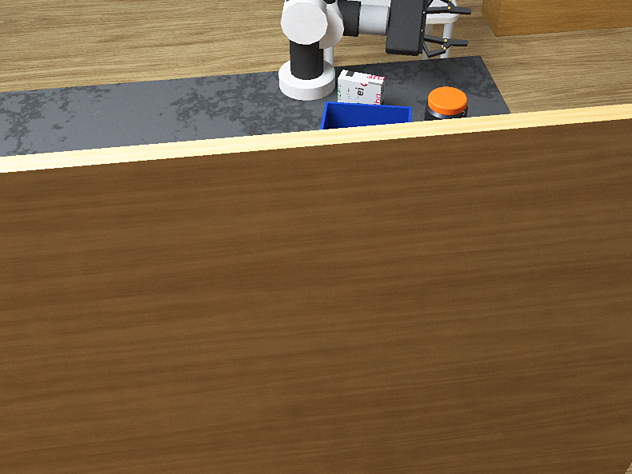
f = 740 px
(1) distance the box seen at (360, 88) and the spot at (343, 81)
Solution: The distance of the box seen at (360, 88) from the spot at (343, 81) is about 0.1 feet.
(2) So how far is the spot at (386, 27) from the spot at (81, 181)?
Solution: The distance of the spot at (386, 27) from the spot at (81, 181) is about 3.0 feet.
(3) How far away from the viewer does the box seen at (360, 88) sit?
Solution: Measured from the camera, the box seen at (360, 88) is 4.5 feet away.
